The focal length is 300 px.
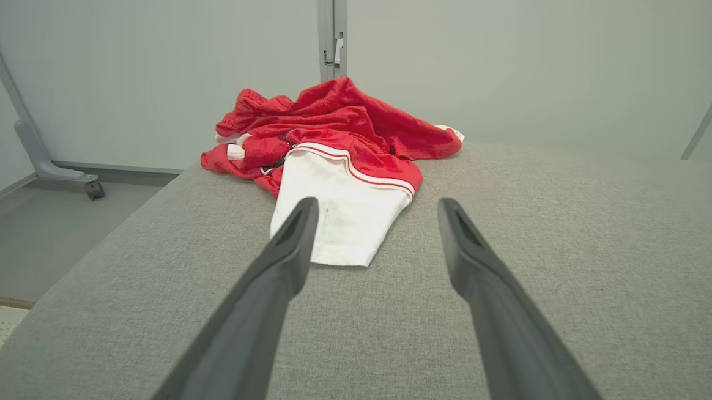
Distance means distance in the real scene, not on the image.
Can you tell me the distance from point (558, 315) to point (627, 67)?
736mm

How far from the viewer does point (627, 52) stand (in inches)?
24.15

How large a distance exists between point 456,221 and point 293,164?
0.746ft

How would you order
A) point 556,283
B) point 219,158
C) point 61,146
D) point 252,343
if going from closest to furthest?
1. point 252,343
2. point 556,283
3. point 219,158
4. point 61,146

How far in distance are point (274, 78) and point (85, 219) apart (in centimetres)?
71.5

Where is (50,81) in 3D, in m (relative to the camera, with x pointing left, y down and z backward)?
(0.854, -0.332, -0.810)

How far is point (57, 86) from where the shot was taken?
818 millimetres

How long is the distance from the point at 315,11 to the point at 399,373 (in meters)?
0.711

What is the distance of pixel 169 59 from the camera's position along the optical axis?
2.444ft

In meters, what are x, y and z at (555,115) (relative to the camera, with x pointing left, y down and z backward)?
(-0.493, -0.208, -0.711)

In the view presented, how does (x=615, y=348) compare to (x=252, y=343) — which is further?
(x=615, y=348)

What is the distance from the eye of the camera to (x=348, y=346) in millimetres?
208

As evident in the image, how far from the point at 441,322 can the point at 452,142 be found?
256mm

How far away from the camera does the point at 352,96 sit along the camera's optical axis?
1.166ft

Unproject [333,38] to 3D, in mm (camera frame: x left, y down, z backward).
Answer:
(53, -374, -683)

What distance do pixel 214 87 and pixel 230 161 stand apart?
507 millimetres

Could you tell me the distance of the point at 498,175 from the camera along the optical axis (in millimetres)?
372

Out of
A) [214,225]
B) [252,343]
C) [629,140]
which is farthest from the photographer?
[629,140]

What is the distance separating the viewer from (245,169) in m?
0.359

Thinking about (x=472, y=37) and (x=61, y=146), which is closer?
(x=472, y=37)

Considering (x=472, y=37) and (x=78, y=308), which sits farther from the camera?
(x=472, y=37)

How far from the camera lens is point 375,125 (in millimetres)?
377

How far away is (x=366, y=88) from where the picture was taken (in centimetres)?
73.8
